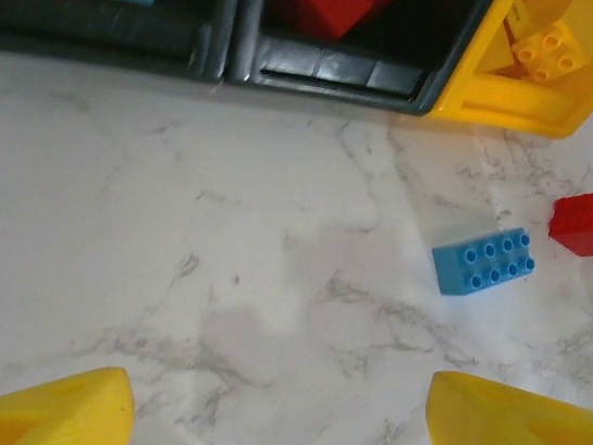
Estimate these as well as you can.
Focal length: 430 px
<question>With the gripper opened to 0.6 inches, will the blue rectangular studded brick fit between the fingers?
A) Yes
B) No</question>
<answer>B</answer>
<question>Kindly provide the distance between the blue rectangular studded brick located at (479,263) and the red lego located at (588,223).
A) 7 inches
B) 4 inches
C) 2 inches</question>
<answer>B</answer>
